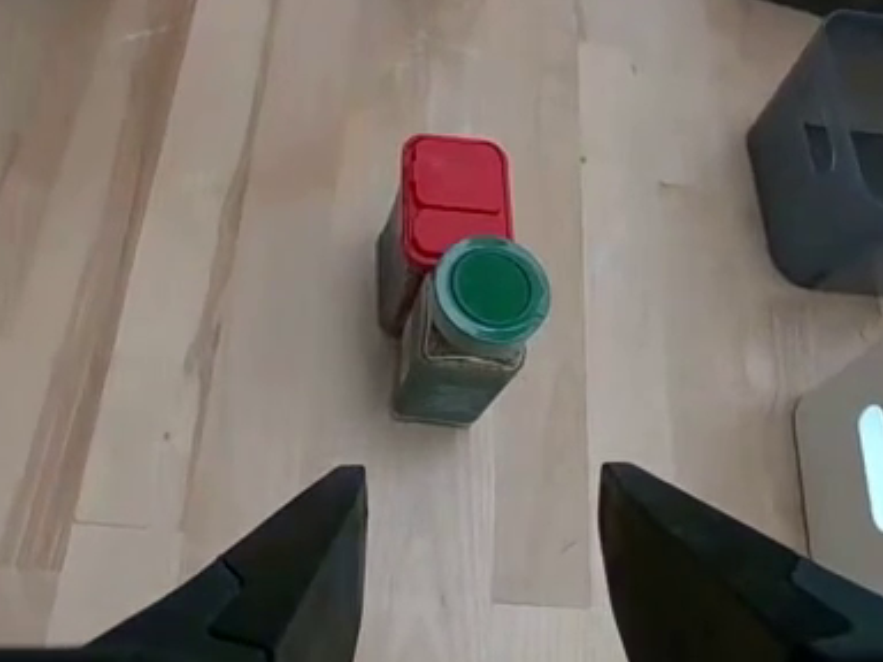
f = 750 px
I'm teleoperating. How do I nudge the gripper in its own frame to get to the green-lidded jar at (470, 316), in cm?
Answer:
right: 1.1 centimetres, then down: 2.2 centimetres, then forward: 16.4 centimetres
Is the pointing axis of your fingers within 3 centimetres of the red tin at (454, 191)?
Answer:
yes
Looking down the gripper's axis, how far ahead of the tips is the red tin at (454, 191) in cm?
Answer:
22.9 centimetres
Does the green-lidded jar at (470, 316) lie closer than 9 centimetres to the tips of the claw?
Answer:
no
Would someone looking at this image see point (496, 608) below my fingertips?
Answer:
yes
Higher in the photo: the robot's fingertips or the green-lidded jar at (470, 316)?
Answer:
the green-lidded jar at (470, 316)
